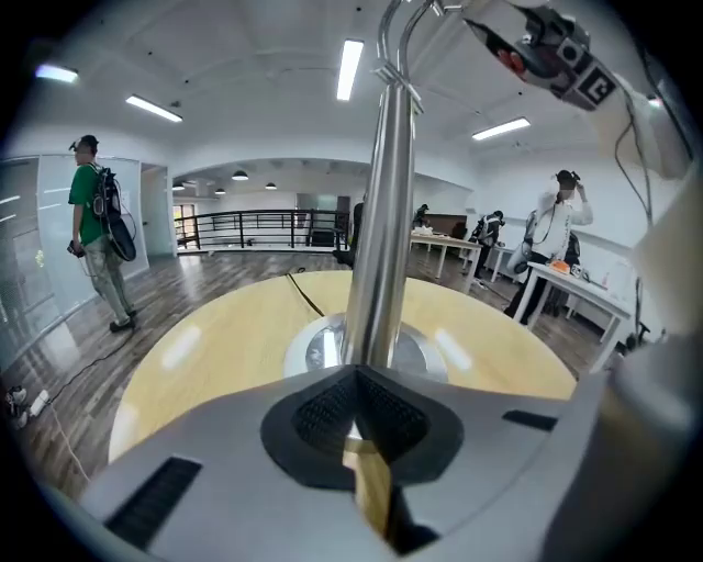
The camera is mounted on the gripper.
Is the upright polished pole at [379, 220] more remote from the camera than point [339, 153]? Answer yes or no.
no

what is distance of point [381, 352] to the camera
[feet] Digits only.
0.4

Which is at less depth: point [437, 243] or point [247, 277]?
point [437, 243]

From this vantage point, how far off is point [488, 316] in feet? Digits only.
1.0

Compute the depth of point [505, 239] in camera coordinates. [feet] Digits only.
10.3

